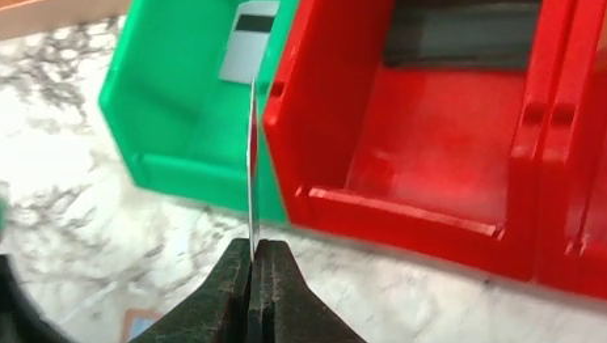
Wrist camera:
Input: Please tell me whether the surface at 344,45 or the point near 159,113 is farther from the camera.
Output: point near 159,113
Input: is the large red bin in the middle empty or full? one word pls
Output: Empty
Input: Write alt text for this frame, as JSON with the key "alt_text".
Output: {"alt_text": "Dark gripper near green and red plastic bins on a marble-look surface"}
Input: Tell which is farther away: the surface at 96,342 or the surface at 514,217.
Output: surface at 96,342
Input: Between the surface at 15,241 and the surface at 186,316, what's closest to the camera?
Output: surface at 186,316
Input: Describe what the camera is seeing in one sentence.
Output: A wrist camera view shows dark gripper jaws and a thin upright item in front of a green bin and red bins on a white and grey marbled surface.
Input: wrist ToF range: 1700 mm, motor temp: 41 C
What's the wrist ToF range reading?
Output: The wrist ToF range reads 1700 mm.
